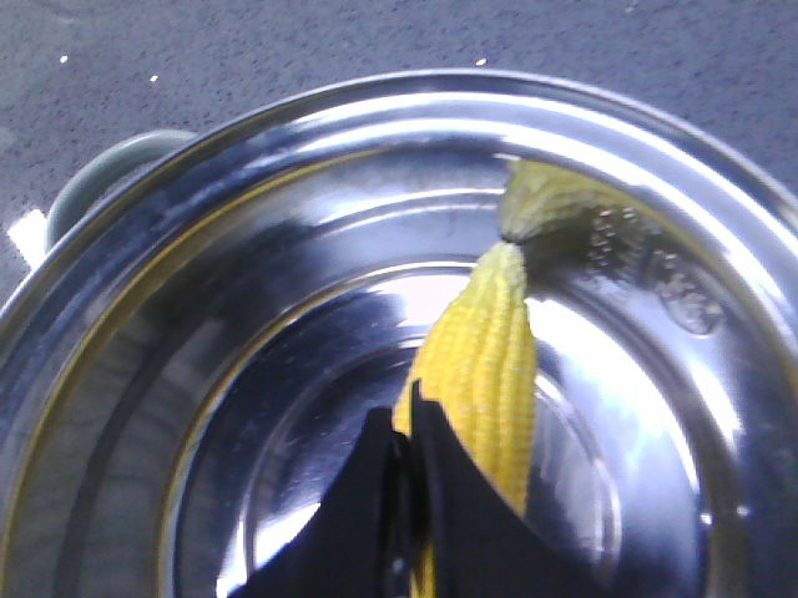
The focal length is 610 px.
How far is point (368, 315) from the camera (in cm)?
25.4
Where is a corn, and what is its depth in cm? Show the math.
Position in the image: (475, 364)
Edge pixels: (412, 368), (532, 379)
Apparent size = √((532 - 412)² + (379 - 368)²) = 121 px
Actual size ≈ 3.7 cm
Distance = focal length × actual size / apparent size = 610 × 3.7 / 121 = 18.7 cm
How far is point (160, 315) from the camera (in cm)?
20.9
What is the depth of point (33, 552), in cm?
17.9
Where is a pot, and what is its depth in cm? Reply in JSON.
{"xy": [203, 343], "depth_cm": 22.9}
